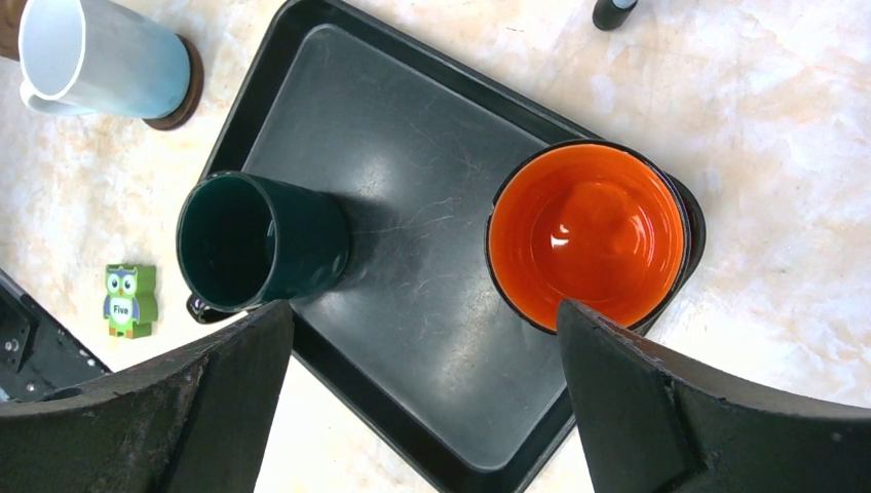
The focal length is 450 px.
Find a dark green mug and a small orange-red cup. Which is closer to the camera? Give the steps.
Dark green mug: at (261, 235), depth: about 34.6 cm
Small orange-red cup: at (588, 225), depth: about 27.0 cm
Depths: 27.0 < 34.6
Closer to the camera: small orange-red cup
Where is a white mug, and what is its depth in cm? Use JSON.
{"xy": [104, 59], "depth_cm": 33.0}
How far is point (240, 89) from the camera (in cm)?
35.4
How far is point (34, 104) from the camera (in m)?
0.372
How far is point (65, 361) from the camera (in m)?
0.482
